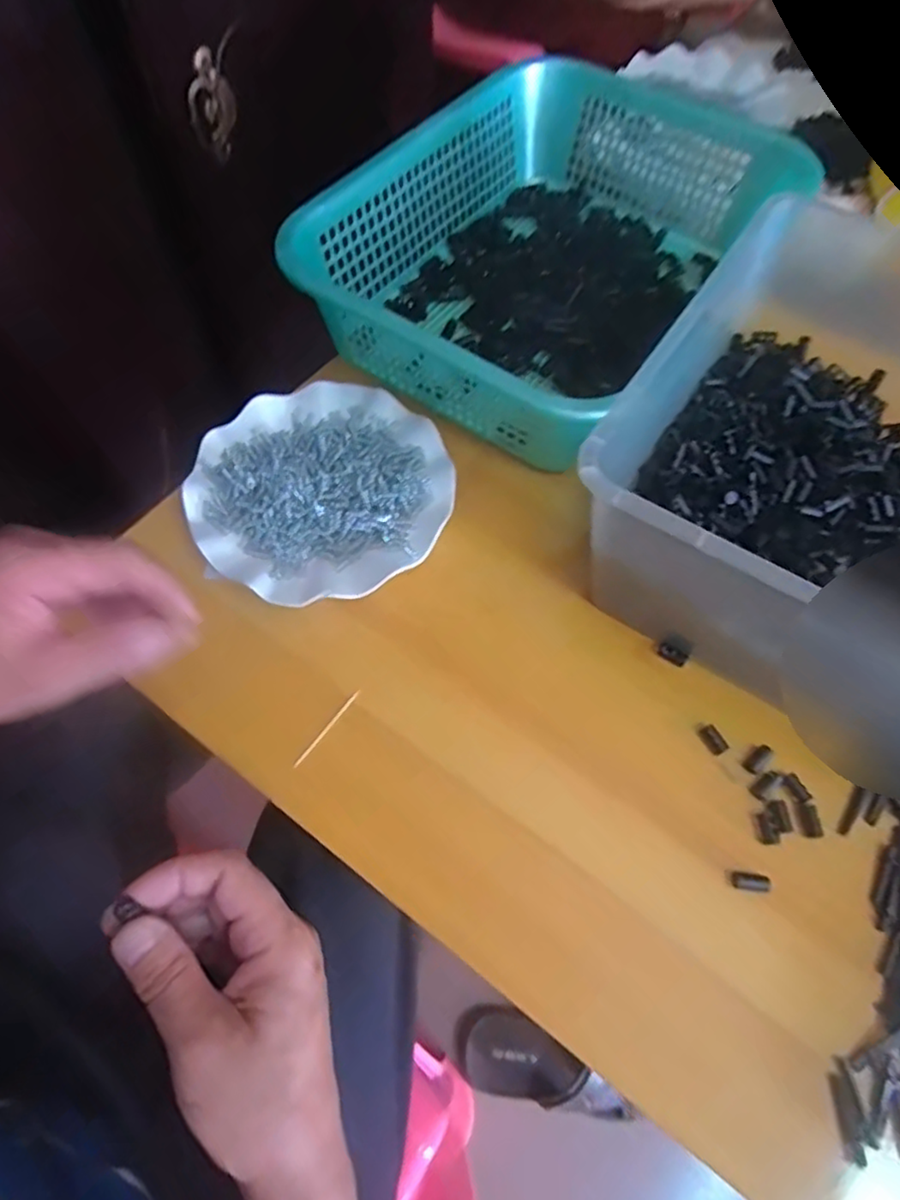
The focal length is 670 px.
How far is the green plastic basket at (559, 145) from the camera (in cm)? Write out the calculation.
Endpoints: (666, 85), (391, 388)
Real span ~ 34.2 cm
Span in pixels = sqrt((666 - 391)**2 + (388 - 85)**2) = 409 px
Distance = focal length * real span / span in pixels = 670 * 34.2 / 409 = 56.0 cm
